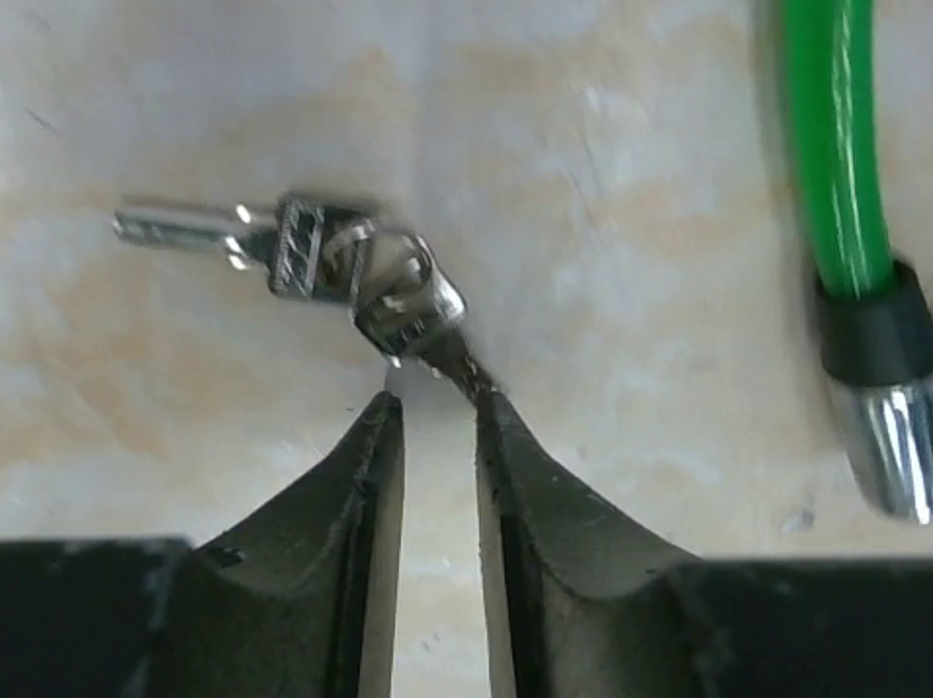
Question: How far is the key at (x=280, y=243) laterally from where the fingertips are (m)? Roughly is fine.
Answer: 0.03m to the left

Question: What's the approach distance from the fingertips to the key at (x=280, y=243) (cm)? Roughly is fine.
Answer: 1cm

